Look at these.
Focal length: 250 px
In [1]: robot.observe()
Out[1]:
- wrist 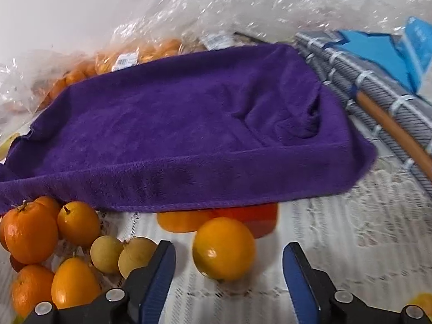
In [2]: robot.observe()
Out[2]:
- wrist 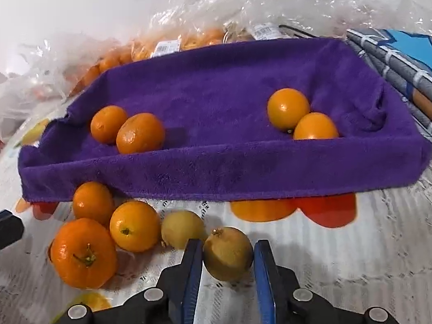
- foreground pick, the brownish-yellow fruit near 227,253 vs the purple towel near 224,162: brownish-yellow fruit
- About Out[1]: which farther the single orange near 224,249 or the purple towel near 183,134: purple towel
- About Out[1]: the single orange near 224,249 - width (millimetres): 34
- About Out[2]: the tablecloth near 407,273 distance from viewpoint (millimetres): 109
